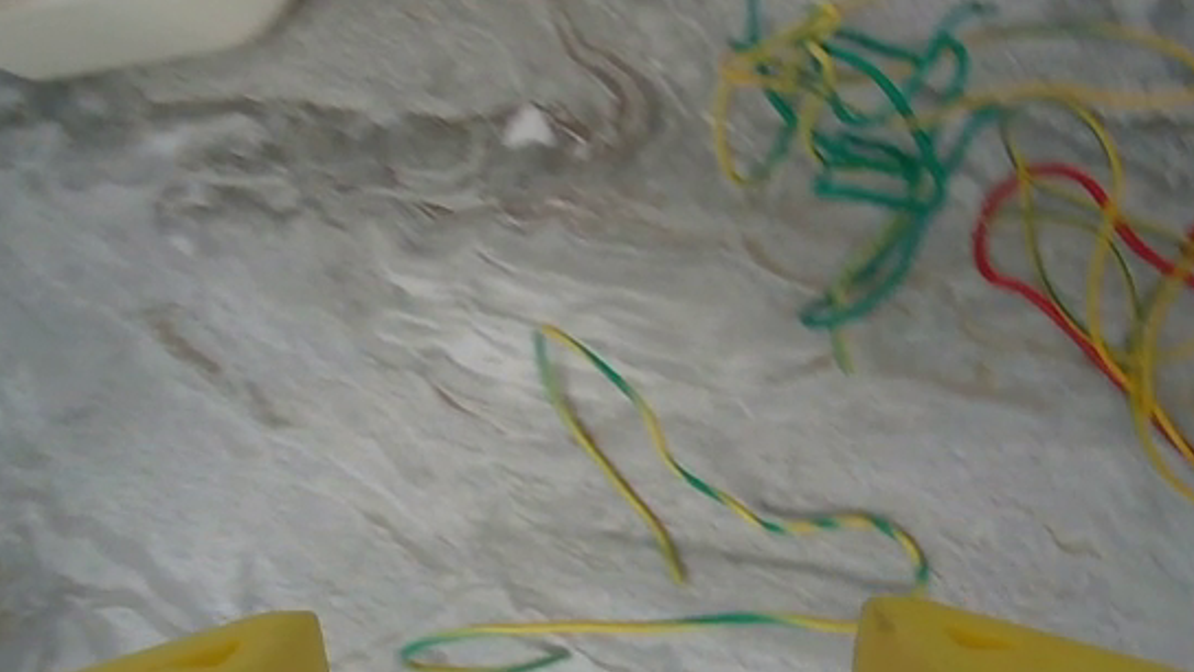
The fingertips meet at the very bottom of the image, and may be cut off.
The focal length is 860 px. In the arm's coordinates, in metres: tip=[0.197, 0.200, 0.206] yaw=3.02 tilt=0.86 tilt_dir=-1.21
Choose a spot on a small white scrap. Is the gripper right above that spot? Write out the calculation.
Small white scrap: pixel (527, 126)
Spot straight below the gripper: (892, 599)
Gap right in the picture ≈ -0.118 m
Gap up in the picture ≈ 0.183 m
Picture right, in the arm's axes = (cos(yaw), sin(yaw)) = (cos(3.02), sin(3.02)) = (-0.993, 0.121)
Picture up, in the arm's axes = (-sin(yaw), cos(yaw)) = (-0.121, -0.993)
Move = gap right × picture right + gap up × picture up = -0.118 × (-0.993, 0.121) + 0.183 × (-0.121, -0.993) = (0.095, -0.196) m
Goal = tip + move = (0.197, 0.200) + (0.095, -0.196) = (0.292, 0.004) m
Length of the move = √(0.095² + (-0.196)²) = 0.218 m
Lined up (within 0.02 m)? 0.218 ≥ 0.02, so no
